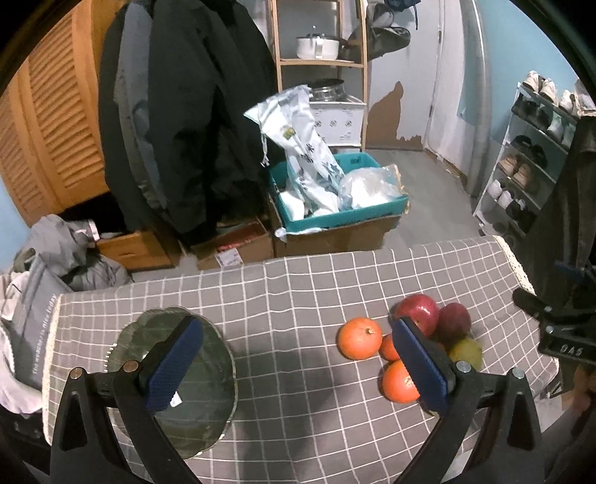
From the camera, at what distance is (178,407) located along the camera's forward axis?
0.256 metres

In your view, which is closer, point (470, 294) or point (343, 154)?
point (470, 294)

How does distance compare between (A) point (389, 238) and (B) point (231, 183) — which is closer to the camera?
(B) point (231, 183)

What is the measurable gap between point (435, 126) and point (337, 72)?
3.833 feet

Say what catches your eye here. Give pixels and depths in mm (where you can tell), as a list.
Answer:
- oranges (360, 338): 278 mm
- shoe rack (529, 156)
- dark green glass bowl (203, 385)

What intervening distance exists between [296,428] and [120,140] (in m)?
0.682

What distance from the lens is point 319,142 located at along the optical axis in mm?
618

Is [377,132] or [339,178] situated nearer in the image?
[339,178]

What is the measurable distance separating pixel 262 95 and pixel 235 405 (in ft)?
2.189

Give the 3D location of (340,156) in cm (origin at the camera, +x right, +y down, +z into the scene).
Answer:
(14.8, -31.9, 71.2)

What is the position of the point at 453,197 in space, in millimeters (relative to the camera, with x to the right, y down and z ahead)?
(1015, -351, 1201)

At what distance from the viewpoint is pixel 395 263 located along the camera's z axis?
1.325 feet

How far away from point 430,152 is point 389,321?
183.2 cm

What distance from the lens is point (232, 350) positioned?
31.6 centimetres

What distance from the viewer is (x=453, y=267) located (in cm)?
39.8

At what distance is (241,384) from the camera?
279mm

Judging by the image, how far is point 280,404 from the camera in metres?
0.247

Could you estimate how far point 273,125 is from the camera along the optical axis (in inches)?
17.61
